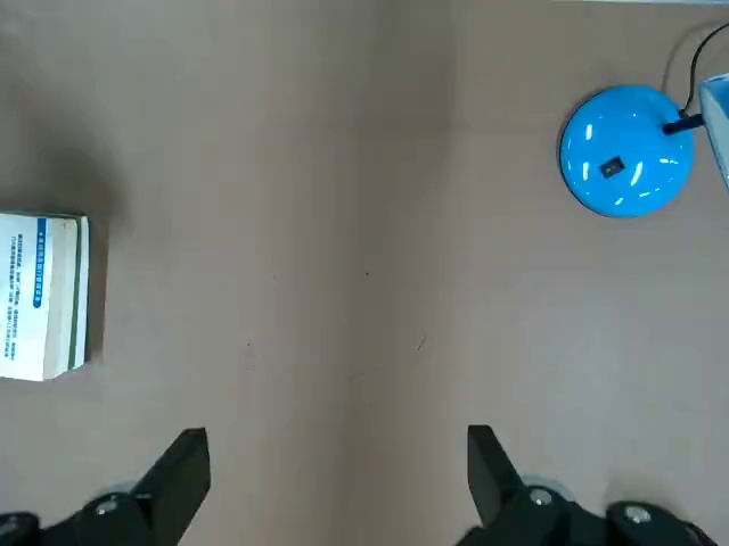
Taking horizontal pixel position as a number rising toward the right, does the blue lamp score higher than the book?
Yes
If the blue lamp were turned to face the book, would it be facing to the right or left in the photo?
Left
